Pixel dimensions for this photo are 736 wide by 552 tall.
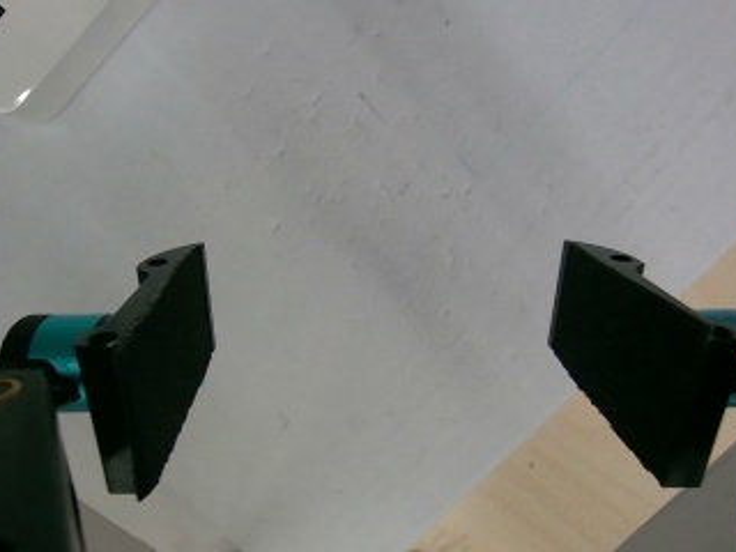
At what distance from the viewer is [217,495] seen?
25.1 cm

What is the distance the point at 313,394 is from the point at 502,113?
160 mm

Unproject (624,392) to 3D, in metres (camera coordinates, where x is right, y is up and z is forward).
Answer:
(0.045, -0.021, 0.091)

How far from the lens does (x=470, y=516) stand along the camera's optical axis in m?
0.301

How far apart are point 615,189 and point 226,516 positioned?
255mm

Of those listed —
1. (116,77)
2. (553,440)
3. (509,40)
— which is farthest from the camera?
(553,440)

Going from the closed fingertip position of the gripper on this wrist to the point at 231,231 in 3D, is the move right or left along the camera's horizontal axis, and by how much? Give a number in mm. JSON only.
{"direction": "left", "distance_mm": 63}

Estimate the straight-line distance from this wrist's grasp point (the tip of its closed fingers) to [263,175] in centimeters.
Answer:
12.8

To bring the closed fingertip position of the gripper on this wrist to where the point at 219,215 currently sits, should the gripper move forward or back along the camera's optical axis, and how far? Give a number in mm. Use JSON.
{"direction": "forward", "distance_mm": 108}

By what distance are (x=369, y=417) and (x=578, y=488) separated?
147 mm

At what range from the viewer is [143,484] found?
0.073 m

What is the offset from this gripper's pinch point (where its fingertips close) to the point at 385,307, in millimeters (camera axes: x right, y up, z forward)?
(7, -9, 130)

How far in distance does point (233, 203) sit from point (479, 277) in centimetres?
12.2

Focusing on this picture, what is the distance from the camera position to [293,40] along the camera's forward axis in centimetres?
21.0

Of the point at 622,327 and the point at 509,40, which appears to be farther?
the point at 509,40

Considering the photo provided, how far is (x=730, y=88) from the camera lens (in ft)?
0.814

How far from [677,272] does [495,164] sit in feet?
0.373

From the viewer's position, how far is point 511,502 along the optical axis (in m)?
0.303

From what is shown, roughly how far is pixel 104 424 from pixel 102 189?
0.172 meters

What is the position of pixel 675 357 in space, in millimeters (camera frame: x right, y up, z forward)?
(47, -13, 80)

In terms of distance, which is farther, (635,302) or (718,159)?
(718,159)

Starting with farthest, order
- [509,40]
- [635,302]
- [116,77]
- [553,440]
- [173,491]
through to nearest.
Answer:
[553,440] → [173,491] → [509,40] → [116,77] → [635,302]

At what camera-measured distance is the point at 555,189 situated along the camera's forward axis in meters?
0.244

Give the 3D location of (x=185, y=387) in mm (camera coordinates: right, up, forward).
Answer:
(-33, -20, 88)

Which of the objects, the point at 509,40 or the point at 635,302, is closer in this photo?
the point at 635,302

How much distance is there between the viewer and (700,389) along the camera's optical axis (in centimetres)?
7.7

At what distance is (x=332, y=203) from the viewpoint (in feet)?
0.749
